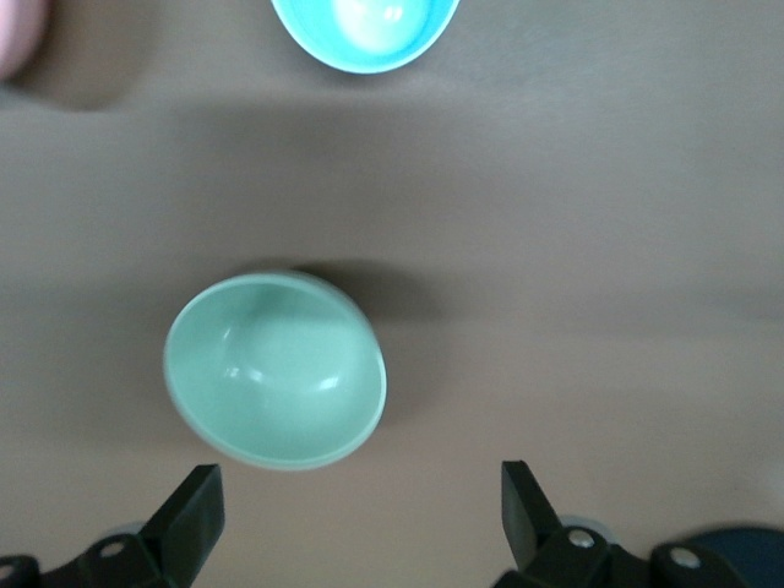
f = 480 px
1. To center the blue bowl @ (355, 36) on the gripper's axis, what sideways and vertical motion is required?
Left: 0.9 centimeters and up: 18.7 centimeters
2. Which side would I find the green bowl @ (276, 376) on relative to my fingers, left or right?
Left
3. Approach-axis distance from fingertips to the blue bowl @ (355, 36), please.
Around 11.1 centimeters
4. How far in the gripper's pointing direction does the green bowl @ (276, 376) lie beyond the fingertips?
Around 17.3 centimeters
